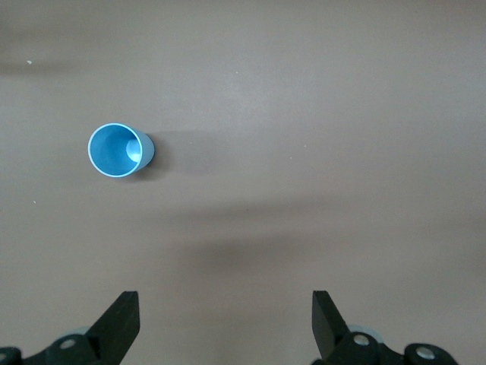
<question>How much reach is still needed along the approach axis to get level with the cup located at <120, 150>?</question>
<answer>35.4 cm</answer>
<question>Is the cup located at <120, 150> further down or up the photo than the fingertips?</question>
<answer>up</answer>
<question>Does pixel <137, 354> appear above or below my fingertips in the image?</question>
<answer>below</answer>
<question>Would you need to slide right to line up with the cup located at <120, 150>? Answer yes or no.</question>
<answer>no</answer>
